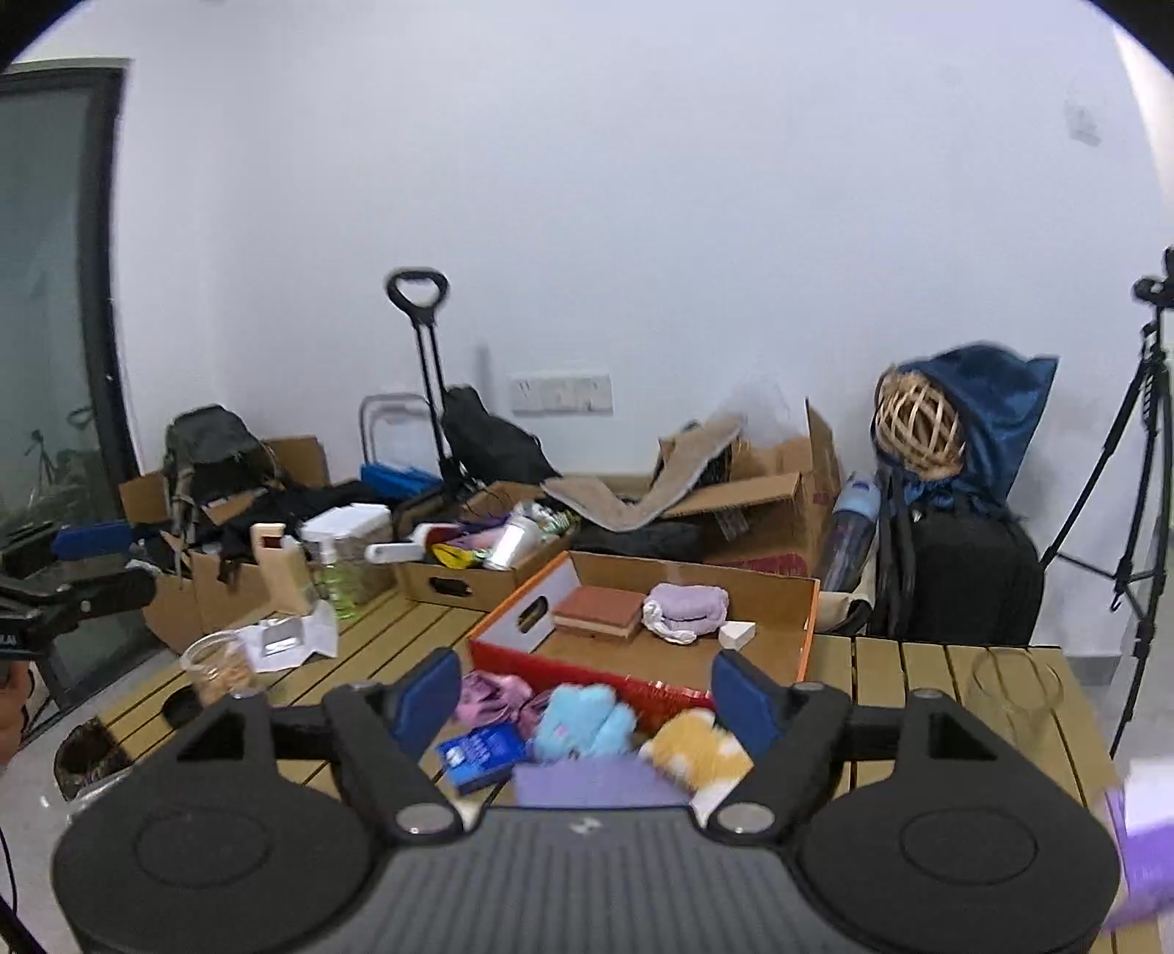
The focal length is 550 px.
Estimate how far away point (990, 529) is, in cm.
70.1
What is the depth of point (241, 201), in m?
1.349
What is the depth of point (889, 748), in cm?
7.8
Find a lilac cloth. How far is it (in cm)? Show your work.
Position in the image: (690, 607)
Endpoints: (660, 607), (726, 612)
Size in the image = sqrt((726 - 660)^2 + (612 - 607)^2) = 66 px
Actual size: about 7.7 cm
Distance = focal length * actual size / size in the image = 550 * 7.7 / 66 = 64.2 cm
